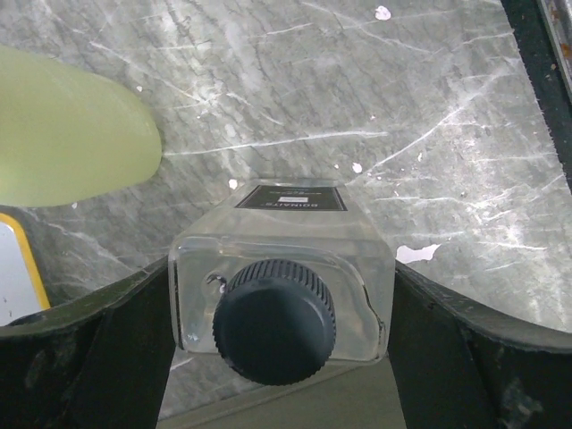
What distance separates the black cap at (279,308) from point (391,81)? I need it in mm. about 211 mm
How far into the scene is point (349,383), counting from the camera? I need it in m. about 0.280 m
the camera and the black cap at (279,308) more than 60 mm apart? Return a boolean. true
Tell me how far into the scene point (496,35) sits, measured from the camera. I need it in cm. about 23.9 cm
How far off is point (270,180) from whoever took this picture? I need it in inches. about 10.5 in
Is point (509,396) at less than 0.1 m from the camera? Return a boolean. true
